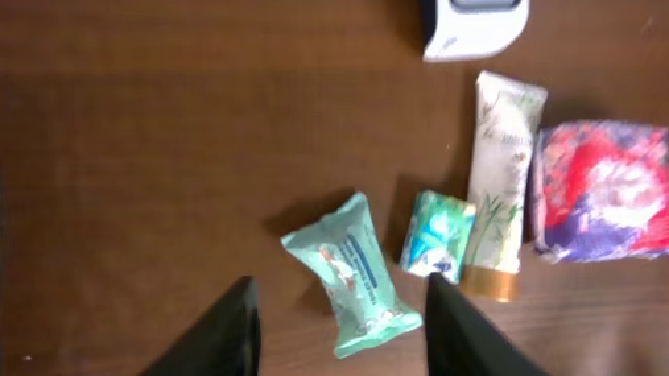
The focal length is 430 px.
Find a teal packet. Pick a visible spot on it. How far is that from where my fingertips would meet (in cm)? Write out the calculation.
Where the fingertips would meet: at (340, 297), depth ≈ 9.5 cm
Teal packet: at (333, 244), depth ≈ 36.1 cm
Ahead = object depth - fingertip depth = 36.1 - 9.5 = 26.6 cm
Right of the fingertips ≈ -0.9 cm
Down from the fingertips ≈ 4.9 cm
Total distance = √(ahead² + right² + down²) = √(26.6² + (-0.9)² + 4.9²) = 27.1 cm
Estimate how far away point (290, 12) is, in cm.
40.8
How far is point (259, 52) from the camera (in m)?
0.400
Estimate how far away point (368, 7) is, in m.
0.423
